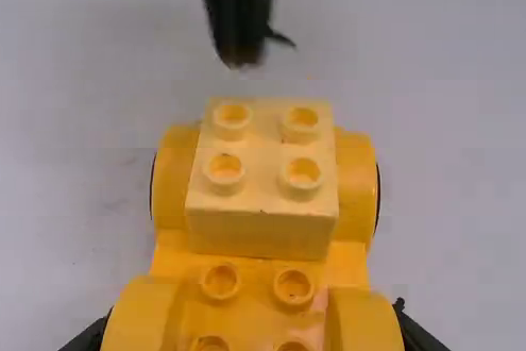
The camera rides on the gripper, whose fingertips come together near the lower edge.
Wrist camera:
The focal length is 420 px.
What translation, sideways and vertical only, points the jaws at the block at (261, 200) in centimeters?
Right 0 centimeters, up 3 centimeters
